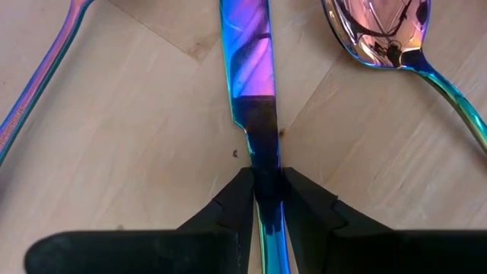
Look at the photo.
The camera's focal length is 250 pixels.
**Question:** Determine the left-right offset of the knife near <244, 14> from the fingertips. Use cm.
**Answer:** left 1.1 cm

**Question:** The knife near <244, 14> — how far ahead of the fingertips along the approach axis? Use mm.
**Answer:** 16 mm

